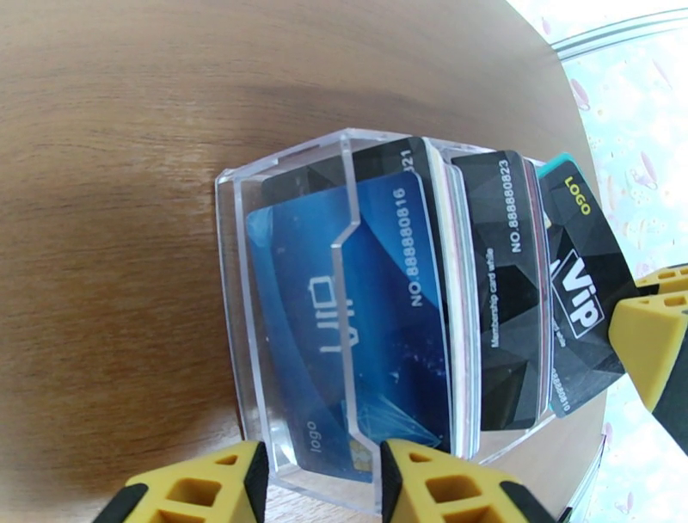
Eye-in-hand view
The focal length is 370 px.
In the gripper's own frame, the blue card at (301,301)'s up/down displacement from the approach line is 37 millimetres up.
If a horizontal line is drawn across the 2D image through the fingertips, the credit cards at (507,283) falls above it.
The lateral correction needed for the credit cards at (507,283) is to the right.
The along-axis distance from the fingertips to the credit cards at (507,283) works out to 15 millimetres.
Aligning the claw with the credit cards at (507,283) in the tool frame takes 43 millimetres right and 43 millimetres up.
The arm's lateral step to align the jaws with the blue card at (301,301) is 9 millimetres left.
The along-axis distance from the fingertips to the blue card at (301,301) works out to 18 millimetres.
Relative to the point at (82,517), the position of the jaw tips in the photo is higher.
